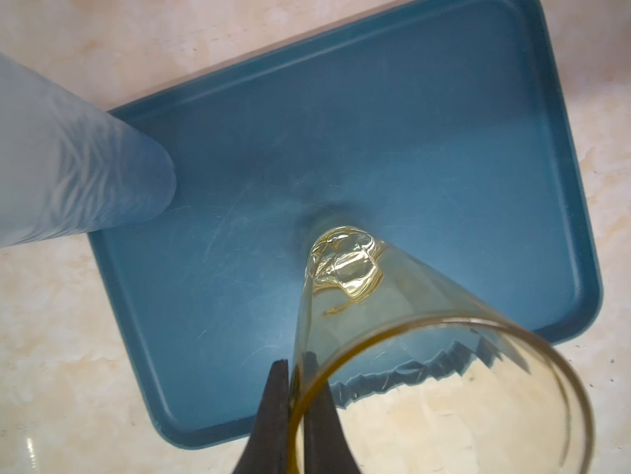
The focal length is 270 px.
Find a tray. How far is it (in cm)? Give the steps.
Location: (394, 127)
Opposite edges: (105, 285), (573, 145)
Size in the image = sqrt((573 - 105)^2 + (285 - 145)^2) = 488 px
True size: about 38.1 cm
Distance from the camera = focal length * true size / size in the image = 270 * 38.1 / 488 = 21.1 cm
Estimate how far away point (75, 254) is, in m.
0.228
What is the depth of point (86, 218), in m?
0.138
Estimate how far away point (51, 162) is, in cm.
10.7
